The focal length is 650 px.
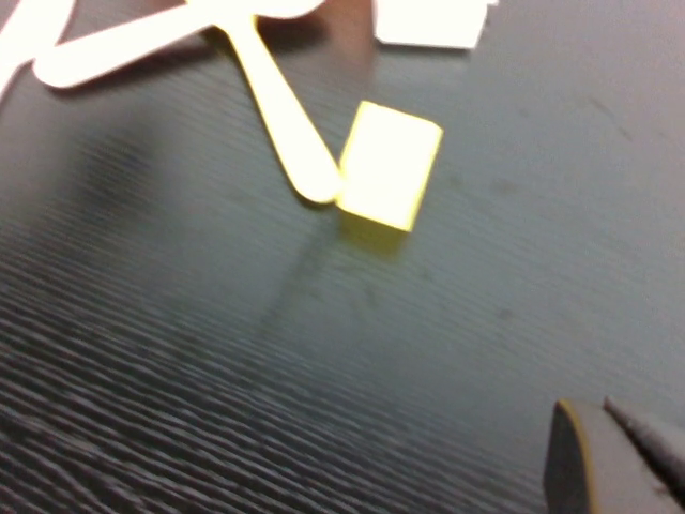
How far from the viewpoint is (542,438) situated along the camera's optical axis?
27.3 centimetres

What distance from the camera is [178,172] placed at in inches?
12.34

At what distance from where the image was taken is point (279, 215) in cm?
30.8

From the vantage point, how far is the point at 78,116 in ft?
1.057

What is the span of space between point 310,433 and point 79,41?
0.237m

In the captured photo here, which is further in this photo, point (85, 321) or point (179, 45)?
point (179, 45)

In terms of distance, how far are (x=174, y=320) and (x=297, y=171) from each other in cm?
9.2

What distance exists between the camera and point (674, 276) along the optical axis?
12.27 inches

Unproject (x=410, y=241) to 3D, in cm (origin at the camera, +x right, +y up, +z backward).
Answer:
(3.3, 1.4, -30.8)

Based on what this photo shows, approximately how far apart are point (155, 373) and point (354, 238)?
10.8 cm

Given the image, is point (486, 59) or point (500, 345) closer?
point (500, 345)

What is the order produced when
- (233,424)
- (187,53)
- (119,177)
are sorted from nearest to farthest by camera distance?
(233,424) → (119,177) → (187,53)

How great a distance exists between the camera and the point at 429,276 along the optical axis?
0.988 feet

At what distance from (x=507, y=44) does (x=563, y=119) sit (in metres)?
0.057

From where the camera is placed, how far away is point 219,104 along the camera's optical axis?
33.3 centimetres

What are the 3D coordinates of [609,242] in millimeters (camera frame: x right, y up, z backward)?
(130, 14, -317)

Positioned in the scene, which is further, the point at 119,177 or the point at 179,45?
the point at 179,45

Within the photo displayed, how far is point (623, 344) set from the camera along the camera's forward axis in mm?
294

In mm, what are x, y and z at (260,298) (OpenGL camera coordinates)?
(-36, -12, -289)

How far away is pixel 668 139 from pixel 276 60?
212 mm

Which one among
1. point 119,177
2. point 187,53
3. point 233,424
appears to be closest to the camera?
point 233,424

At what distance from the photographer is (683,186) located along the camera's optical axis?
1.098ft

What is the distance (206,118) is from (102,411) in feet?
0.497
